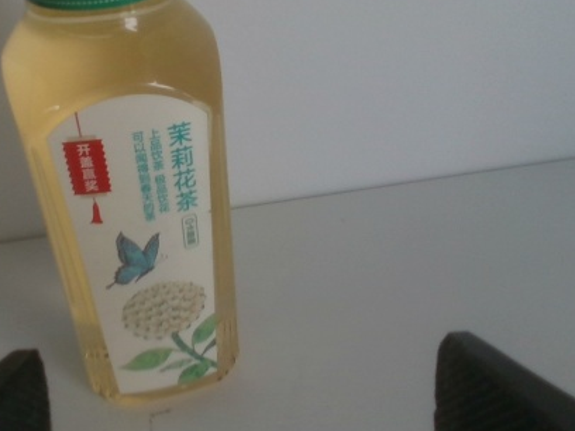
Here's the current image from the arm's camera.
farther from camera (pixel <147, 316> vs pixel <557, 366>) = Pixel <557, 366>.
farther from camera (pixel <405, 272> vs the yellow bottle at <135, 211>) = Pixel <405, 272>.
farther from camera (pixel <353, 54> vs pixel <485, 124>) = Pixel <485, 124>.
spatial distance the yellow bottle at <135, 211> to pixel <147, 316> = 1.8 inches.
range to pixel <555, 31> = 13.1 inches.
